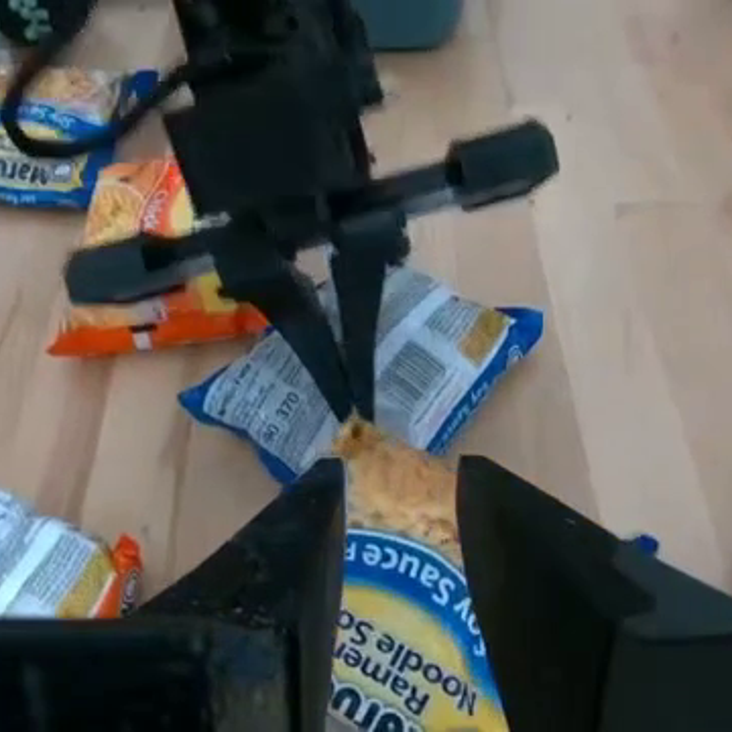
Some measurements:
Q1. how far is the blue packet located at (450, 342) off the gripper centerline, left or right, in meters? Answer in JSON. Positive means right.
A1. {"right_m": 0.040}

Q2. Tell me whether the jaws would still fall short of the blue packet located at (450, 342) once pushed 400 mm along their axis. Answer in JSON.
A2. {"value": false}

